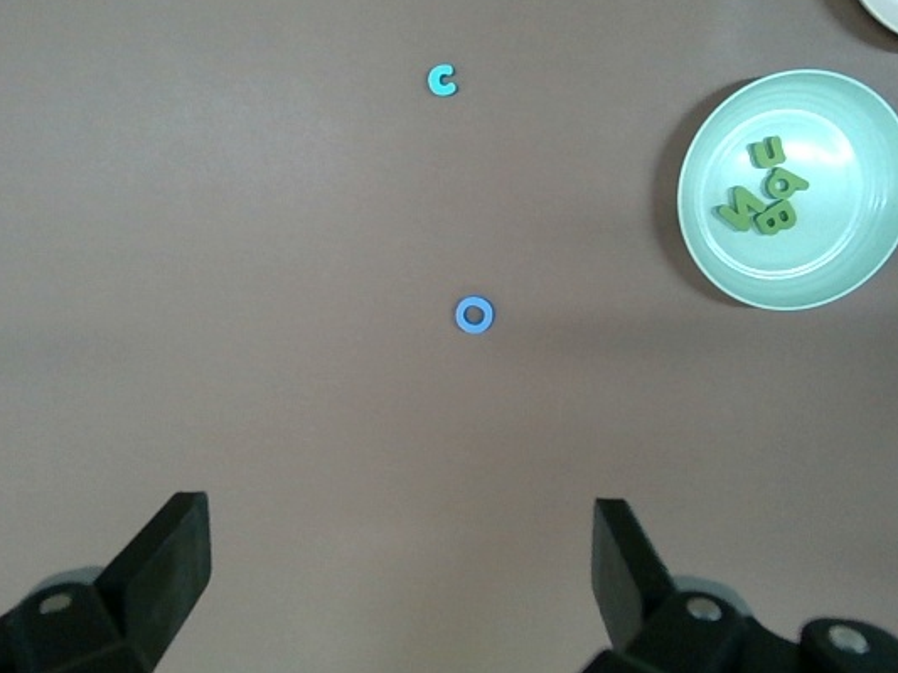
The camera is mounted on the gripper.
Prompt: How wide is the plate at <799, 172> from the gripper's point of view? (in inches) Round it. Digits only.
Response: 8

